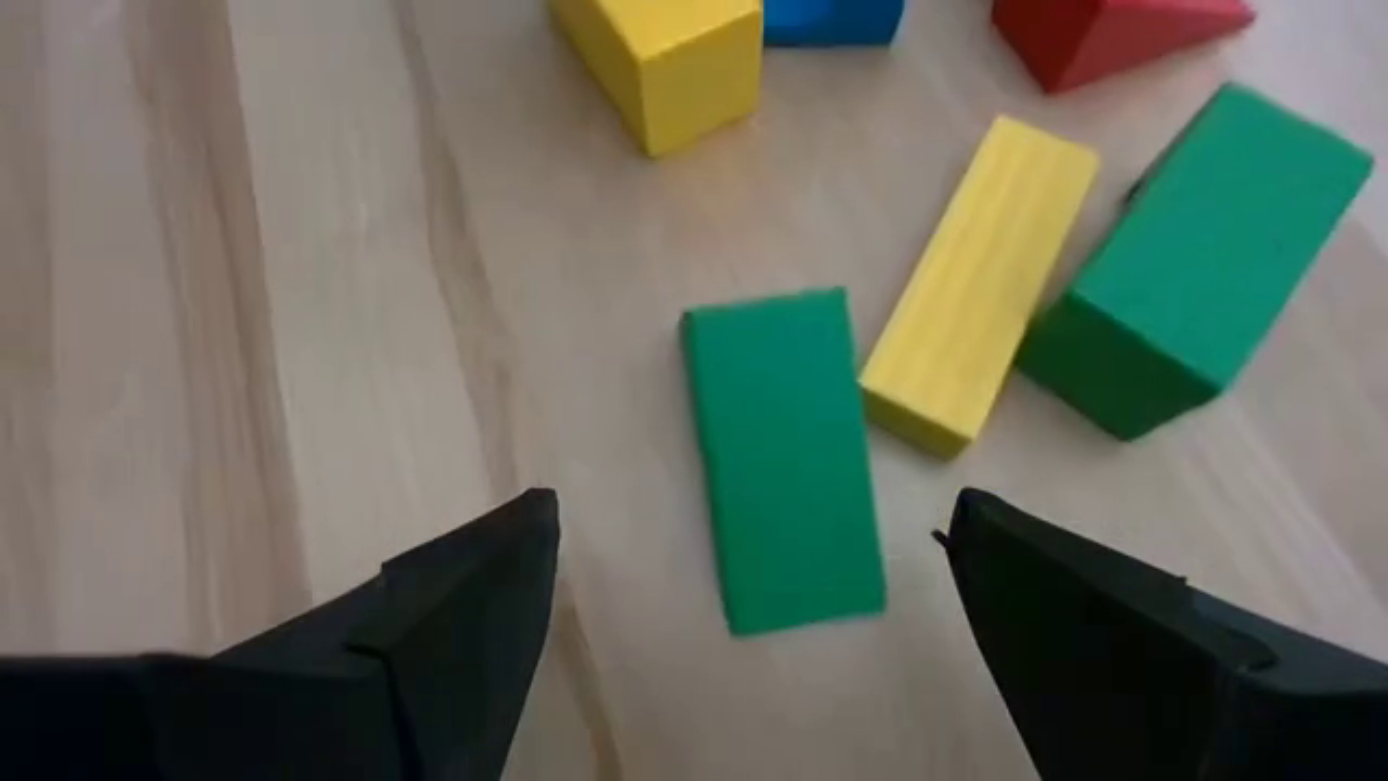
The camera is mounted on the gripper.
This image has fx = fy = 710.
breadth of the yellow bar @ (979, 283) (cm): 2.4
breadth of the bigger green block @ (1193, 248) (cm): 3.0
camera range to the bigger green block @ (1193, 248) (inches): 4.8
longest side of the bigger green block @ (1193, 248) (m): 0.067
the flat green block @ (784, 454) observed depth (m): 0.127
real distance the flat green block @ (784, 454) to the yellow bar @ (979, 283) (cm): 5.3
